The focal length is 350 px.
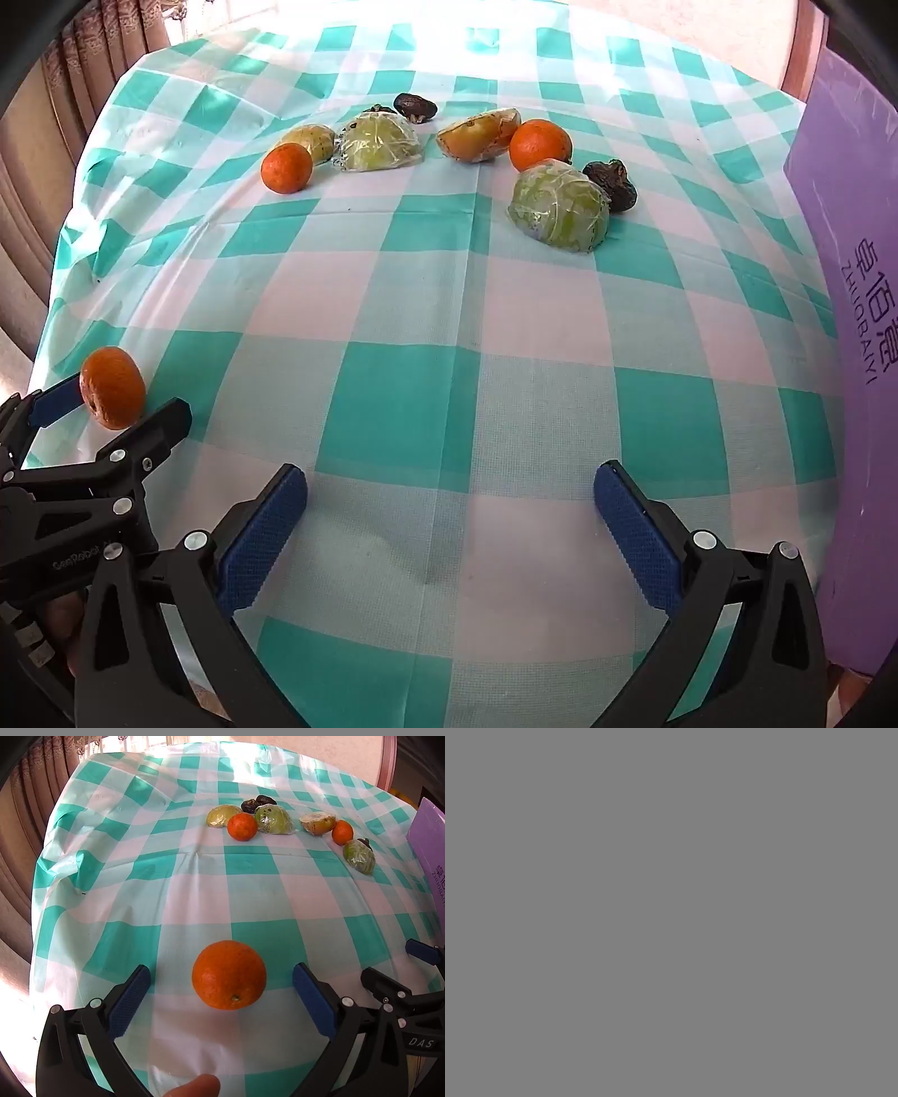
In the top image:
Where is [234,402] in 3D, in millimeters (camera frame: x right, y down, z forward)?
(-93, 13, 128)

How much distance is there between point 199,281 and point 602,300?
0.23 m

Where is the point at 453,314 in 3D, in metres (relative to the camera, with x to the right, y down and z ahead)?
(0.001, -0.025, 0.148)

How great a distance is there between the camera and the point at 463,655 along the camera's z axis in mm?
83

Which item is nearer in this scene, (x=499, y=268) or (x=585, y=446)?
(x=585, y=446)

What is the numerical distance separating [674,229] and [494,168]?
0.13 metres

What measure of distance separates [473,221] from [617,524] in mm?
163

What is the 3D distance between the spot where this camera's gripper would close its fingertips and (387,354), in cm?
5.2

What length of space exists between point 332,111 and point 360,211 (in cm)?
26.7

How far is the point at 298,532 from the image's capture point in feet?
0.34

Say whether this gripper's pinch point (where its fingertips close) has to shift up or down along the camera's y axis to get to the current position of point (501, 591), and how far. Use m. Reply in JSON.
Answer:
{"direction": "down", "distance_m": 0.034}

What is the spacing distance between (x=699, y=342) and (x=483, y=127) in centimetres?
17.7

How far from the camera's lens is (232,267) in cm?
17.1

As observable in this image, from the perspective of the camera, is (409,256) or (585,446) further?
(409,256)

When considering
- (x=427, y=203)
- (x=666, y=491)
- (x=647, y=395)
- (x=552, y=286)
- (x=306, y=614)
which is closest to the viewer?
(x=306, y=614)

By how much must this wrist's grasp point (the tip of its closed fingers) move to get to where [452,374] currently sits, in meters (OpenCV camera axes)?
(-0.001, -0.036, 0.005)

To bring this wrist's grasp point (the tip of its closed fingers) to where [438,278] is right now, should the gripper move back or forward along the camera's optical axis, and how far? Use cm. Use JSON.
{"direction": "forward", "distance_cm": 2.9}

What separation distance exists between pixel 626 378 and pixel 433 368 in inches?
3.17

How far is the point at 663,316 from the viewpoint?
14.9cm

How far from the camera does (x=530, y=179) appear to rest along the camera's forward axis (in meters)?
0.16

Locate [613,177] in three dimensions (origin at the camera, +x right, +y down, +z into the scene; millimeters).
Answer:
(102, -124, 176)

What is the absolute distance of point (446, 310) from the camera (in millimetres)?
149

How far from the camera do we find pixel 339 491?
0.11 metres

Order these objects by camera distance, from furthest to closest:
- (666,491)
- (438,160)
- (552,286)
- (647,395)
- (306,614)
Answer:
(438,160)
(552,286)
(647,395)
(666,491)
(306,614)

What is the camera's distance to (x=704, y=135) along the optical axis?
0.28 m

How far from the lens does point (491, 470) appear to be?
0.378 feet

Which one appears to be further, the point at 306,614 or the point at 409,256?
the point at 409,256
